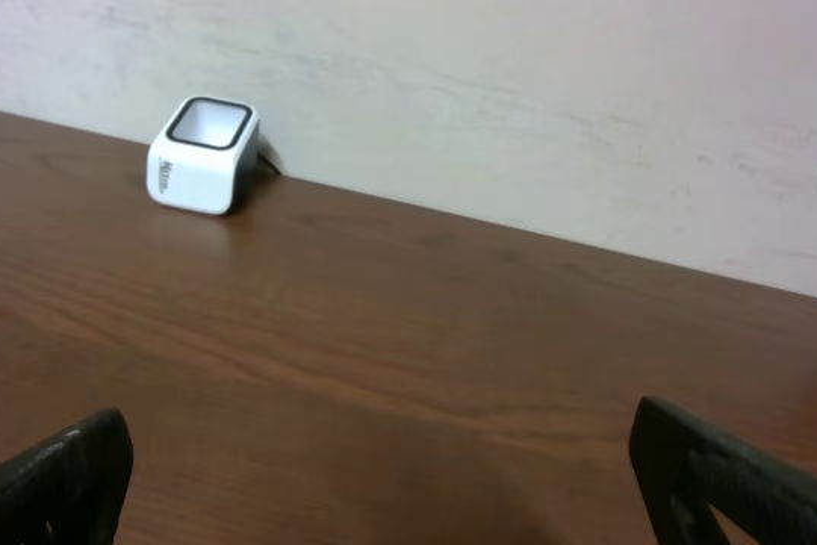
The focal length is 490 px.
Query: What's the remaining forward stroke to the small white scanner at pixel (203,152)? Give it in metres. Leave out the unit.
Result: 0.413
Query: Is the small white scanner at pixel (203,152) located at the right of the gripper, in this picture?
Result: no
